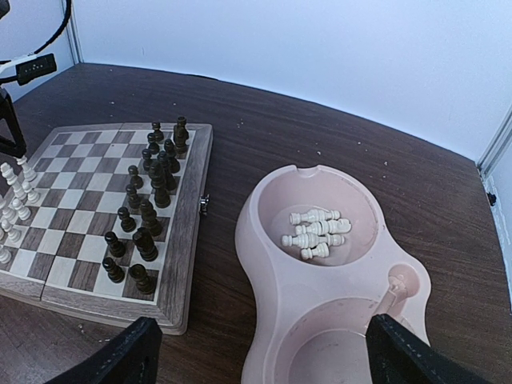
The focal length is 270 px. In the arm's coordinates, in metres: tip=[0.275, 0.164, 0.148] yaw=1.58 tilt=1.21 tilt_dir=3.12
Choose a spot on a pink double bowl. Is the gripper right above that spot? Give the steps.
Pink double bowl: pixel (317, 304)
Spot straight below the gripper: (254, 369)
Offset right in the image ≈ 0.046 m
Offset up in the image ≈ 0.047 m
Image right, in the arm's axes = (cos(yaw), sin(yaw)) = (cos(1.58), sin(1.58)) = (-0.009, 1.000)
Image up, in the arm's axes = (-sin(yaw), cos(yaw)) = (-1.000, -0.009)
Move = offset right · image right + offset up · image up = 0.046 · (-0.009, 1.000) + 0.047 · (-1.000, -0.009) = (-0.047, 0.046) m
Goal = tip + move = (0.275, 0.164) + (-0.047, 0.046) = (0.228, 0.210) m
Length of the move = √((-0.047)² + 0.046²) = 0.066 m
Lined up (within 0.02 m)? 0.066 ≥ 0.02, so no
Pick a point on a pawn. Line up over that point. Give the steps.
Pawn: pixel (114, 271)
Spot straight below the gripper: (254, 369)
Offset right in the image ≈ -0.122 m
Offset up in the image ≈ 0.070 m
Image right, in the arm's axes = (cos(yaw), sin(yaw)) = (cos(1.58), sin(1.58)) = (-0.009, 1.000)
Image up, in the arm's axes = (-sin(yaw), cos(yaw)) = (-1.000, -0.009)
Move = offset right · image right + offset up · image up = -0.122 · (-0.009, 1.000) + 0.070 · (-1.000, -0.009) = (-0.069, -0.123) m
Goal = tip + move = (0.275, 0.164) + (-0.069, -0.123) = (0.206, 0.041) m
Length of the move = √((-0.069)² + (-0.123)²) = 0.141 m
Lined up already (within 0.02 m)? 0.141 ≥ 0.02, so no
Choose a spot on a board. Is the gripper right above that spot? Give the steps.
Board: pixel (54, 271)
Spot straight below the gripper: (254, 369)
Offset right in the image ≈ -0.197 m
Offset up in the image ≈ 0.064 m
Image right, in the arm's axes = (cos(yaw), sin(yaw)) = (cos(1.58), sin(1.58)) = (-0.009, 1.000)
Image up, in the arm's axes = (-sin(yaw), cos(yaw)) = (-1.000, -0.009)
Move = offset right · image right + offset up · image up = -0.197 · (-0.009, 1.000) + 0.064 · (-1.000, -0.009) = (-0.062, -0.198) m
Goal = tip + move = (0.275, 0.164) + (-0.062, -0.198) = (0.213, -0.034) m
Length of the move = √((-0.062)² + (-0.198)²) = 0.207 m
Lined up (within 0.02 m)? 0.207 ≥ 0.02, so no
